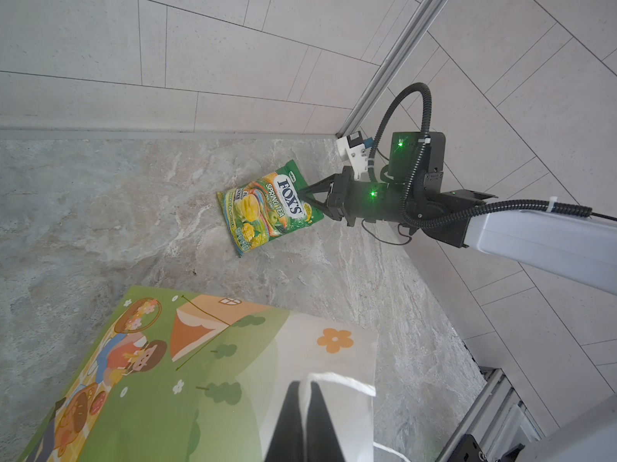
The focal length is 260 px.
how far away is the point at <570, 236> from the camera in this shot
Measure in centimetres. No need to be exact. Depth: 28cm.
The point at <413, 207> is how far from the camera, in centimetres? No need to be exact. 38cm or so.
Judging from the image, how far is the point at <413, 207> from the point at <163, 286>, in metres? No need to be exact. Roughly 0.38m in a straight line.
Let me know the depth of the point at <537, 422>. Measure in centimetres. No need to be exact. Somewhere near 57cm.
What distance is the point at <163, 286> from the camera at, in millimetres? Looks like 363mm.
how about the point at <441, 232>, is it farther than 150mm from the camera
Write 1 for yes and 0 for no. 1
